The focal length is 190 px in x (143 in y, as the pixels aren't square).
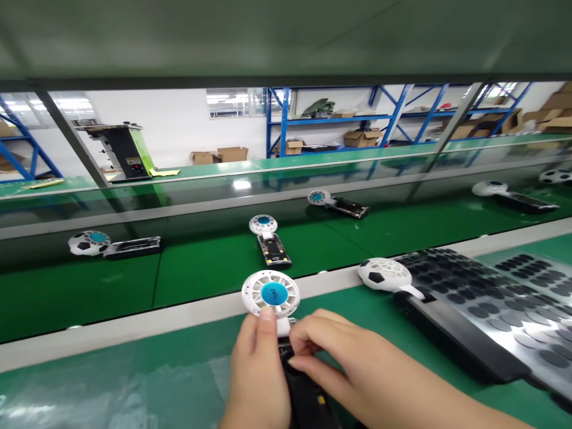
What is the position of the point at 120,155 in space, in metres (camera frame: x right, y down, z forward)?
(-0.764, -0.372, 0.724)

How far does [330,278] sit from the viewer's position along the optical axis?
13.49 inches

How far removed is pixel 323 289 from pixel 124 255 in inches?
15.10

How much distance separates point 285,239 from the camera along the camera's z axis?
45.1 cm

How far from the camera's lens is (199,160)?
2459mm

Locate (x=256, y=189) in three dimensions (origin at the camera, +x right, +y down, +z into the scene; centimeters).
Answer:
(-68.0, -75.6, 424.9)

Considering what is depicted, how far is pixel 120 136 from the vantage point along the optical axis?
0.690m

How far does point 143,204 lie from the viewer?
91.5 cm

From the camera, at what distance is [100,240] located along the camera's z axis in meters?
0.289

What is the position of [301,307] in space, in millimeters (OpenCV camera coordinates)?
(20, 176, 280)

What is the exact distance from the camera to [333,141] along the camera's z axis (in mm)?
3648

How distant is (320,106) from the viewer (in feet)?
10.300

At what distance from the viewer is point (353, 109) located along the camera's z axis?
3.433 m
